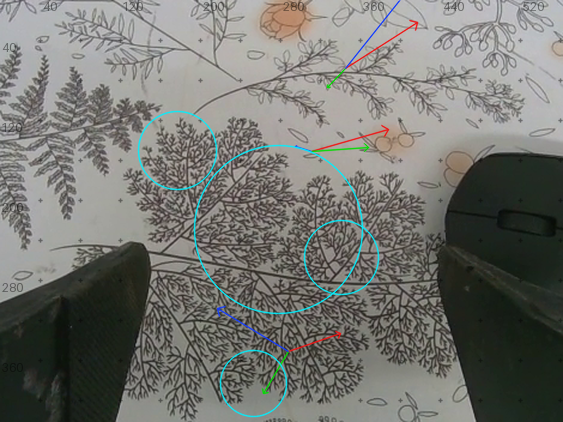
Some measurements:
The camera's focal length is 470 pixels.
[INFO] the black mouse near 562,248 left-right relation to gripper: right
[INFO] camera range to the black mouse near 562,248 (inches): 5.8
